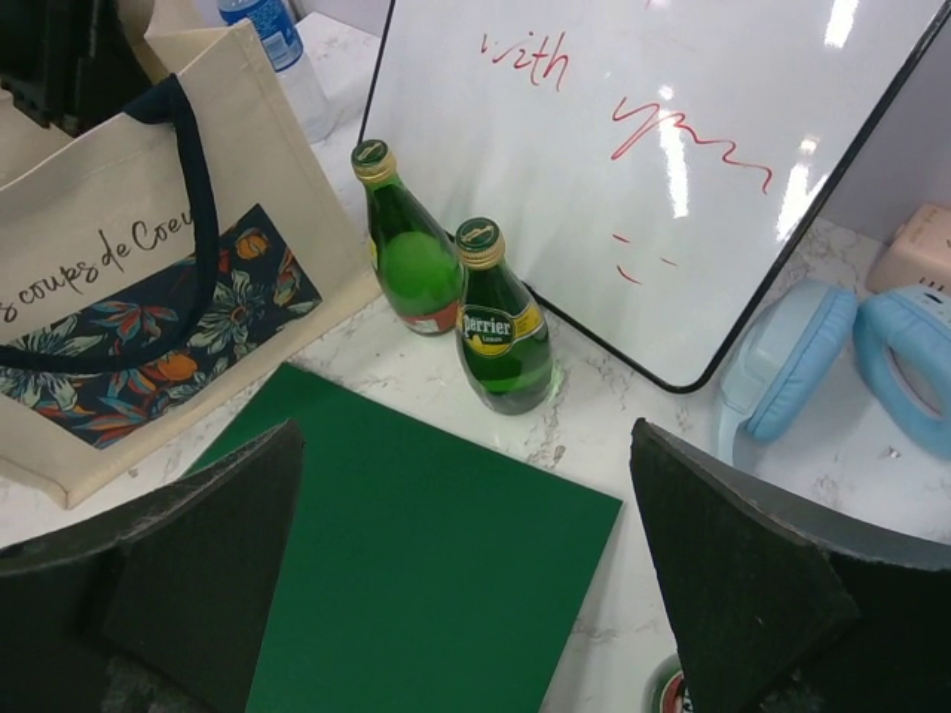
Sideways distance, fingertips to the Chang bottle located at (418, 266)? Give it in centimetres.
To be in line with the Chang bottle located at (418, 266), the fingertips should slide 3.8 cm to the left.
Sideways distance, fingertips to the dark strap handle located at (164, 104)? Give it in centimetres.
To be in line with the dark strap handle located at (164, 104), the fingertips should slide 16.9 cm to the left.
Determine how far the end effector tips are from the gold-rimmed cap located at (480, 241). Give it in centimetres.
Distance from the claw tips to the gold-rimmed cap located at (480, 241) is estimated at 19.2 cm.
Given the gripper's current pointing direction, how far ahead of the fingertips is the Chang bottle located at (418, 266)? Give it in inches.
Only counting the approach direction, the Chang bottle located at (418, 266) is forward of the fingertip plane by 10.3 in.
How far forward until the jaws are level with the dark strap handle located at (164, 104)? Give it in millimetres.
Along where the gripper points, the separation between its tips and the dark strap handle located at (164, 104) is 237 mm.
